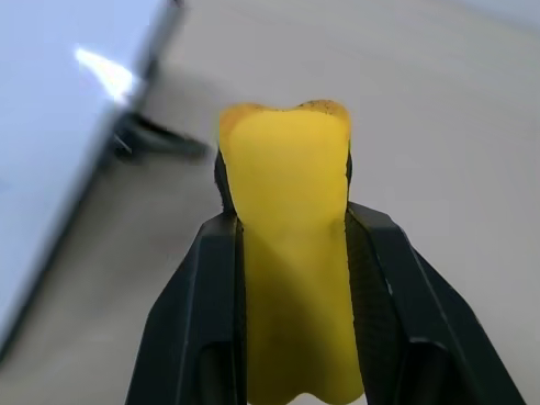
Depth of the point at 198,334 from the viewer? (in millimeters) 62
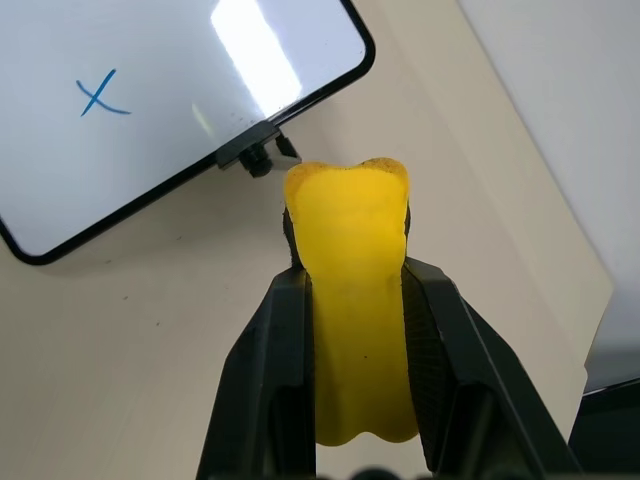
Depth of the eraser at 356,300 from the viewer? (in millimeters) 85
